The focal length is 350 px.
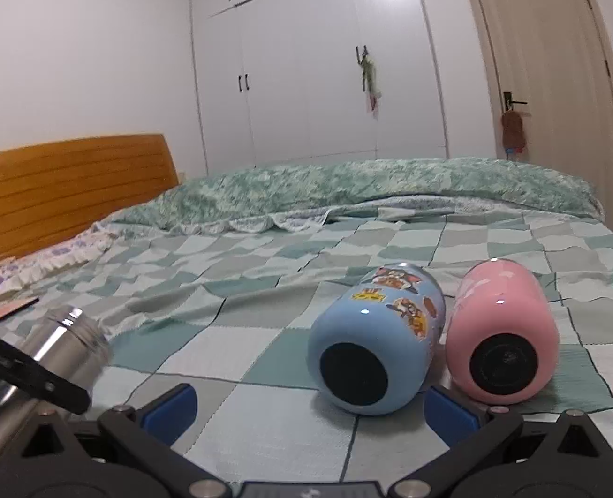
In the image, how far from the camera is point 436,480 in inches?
2.11

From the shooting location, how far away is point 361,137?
7.020ft

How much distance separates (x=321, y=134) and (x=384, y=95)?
1.604 ft

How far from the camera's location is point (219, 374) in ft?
0.949

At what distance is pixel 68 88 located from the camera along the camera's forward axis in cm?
148.4

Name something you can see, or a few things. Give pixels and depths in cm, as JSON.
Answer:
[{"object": "rumpled quilt", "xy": [358, 187], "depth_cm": 100.7}, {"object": "door", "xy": [555, 84], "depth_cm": 155.5}, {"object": "pink cup", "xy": [501, 332], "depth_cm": 18.6}, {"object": "blue cartoon cup", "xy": [376, 342], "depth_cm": 19.5}, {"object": "wooden headboard", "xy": [53, 192], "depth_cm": 137.3}, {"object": "steel cup", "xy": [68, 348], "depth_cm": 19.2}]

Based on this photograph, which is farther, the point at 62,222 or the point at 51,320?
the point at 62,222

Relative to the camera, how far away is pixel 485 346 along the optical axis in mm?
191

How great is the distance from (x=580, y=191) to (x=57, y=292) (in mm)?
1481

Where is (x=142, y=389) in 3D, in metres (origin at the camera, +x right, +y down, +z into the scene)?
(-0.152, 0.124, 0.277)

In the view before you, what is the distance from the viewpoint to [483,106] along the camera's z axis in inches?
70.50

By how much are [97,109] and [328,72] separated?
1.455 metres

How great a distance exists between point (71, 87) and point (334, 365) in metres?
2.132

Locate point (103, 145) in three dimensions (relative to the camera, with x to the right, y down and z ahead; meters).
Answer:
(-1.139, -0.628, 1.688)

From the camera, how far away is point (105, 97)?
1742 mm

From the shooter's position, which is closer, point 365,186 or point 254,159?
point 365,186

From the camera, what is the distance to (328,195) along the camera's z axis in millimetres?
1043

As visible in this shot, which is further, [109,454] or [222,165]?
[222,165]
